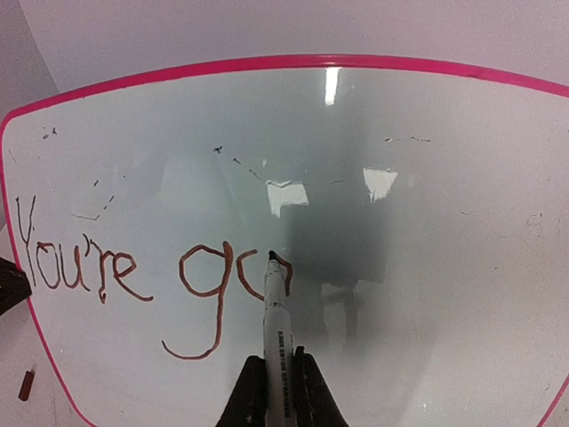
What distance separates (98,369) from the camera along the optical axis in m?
0.19

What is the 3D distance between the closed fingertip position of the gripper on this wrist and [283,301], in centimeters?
2.8

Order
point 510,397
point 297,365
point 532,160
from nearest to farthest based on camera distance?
point 297,365, point 532,160, point 510,397

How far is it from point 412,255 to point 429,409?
0.11 meters

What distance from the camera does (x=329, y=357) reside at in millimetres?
149

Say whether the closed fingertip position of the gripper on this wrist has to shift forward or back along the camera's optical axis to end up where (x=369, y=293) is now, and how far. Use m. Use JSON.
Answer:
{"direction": "forward", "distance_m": 0.043}

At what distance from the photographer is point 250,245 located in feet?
0.47

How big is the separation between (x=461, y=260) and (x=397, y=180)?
1.99 inches

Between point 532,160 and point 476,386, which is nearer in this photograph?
point 532,160

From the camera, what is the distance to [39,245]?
17.3 centimetres

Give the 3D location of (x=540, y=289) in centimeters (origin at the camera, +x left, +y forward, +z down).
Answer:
(-14.2, 11.9, 4.1)

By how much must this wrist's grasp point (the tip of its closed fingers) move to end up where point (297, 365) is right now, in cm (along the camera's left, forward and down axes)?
(-0.3, -1.4, -0.8)

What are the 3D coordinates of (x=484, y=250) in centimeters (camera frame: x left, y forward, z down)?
(-9.7, 12.2, 1.7)

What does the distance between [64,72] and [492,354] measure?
84.6 cm

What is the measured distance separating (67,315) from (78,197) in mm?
100

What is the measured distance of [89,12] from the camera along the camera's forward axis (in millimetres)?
413

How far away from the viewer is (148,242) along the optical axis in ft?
0.50

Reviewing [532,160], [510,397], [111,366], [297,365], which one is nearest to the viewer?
[297,365]

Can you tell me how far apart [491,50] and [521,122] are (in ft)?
1.20

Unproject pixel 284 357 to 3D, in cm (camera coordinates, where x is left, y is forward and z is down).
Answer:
(-0.2, 8.5, 4.3)

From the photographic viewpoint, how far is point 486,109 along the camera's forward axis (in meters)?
0.11

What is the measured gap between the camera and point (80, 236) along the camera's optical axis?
0.530ft

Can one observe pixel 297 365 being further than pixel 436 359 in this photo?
No

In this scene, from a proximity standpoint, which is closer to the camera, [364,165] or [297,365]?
[297,365]

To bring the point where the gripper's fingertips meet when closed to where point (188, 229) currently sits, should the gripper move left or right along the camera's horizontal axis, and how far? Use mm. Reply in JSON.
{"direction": "left", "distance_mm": 47}

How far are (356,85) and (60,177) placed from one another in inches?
6.82

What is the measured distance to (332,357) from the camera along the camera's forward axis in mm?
149
